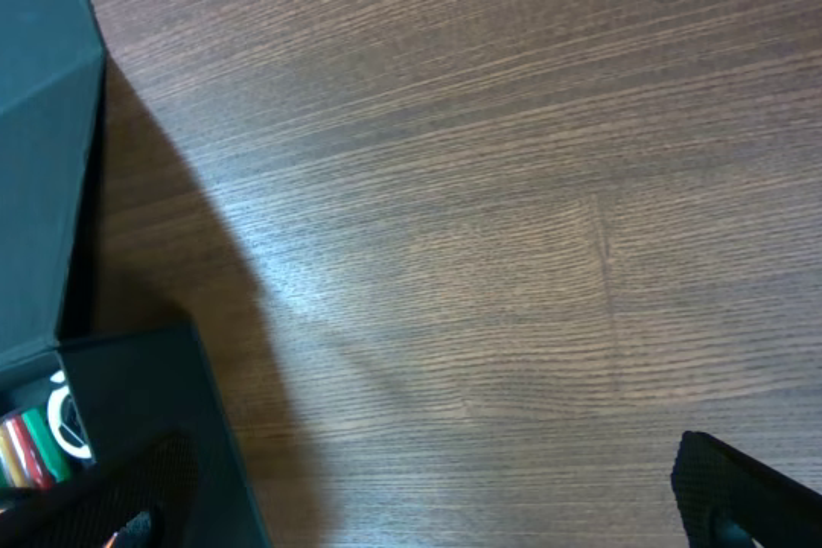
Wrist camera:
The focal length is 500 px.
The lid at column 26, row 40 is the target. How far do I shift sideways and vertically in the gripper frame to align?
left by 0.254 m, up by 0.076 m
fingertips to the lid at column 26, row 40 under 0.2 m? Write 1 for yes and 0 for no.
0
